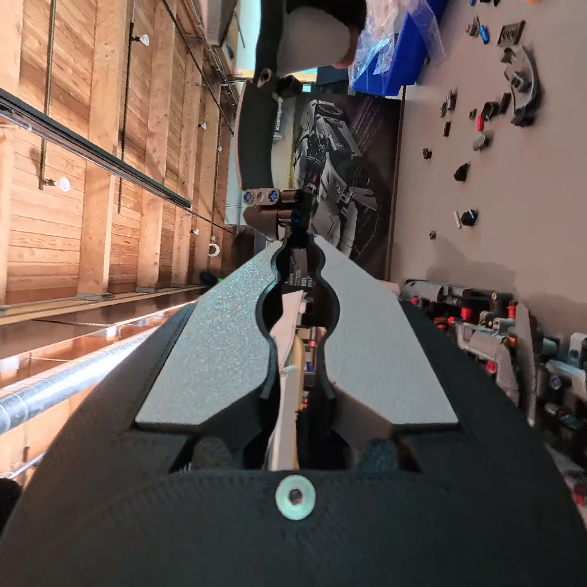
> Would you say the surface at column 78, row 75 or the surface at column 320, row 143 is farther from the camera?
the surface at column 78, row 75
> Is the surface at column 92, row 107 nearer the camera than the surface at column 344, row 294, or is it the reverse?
the surface at column 344, row 294
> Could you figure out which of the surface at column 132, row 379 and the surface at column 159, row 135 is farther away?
the surface at column 159, row 135
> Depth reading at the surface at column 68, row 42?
9.9 feet
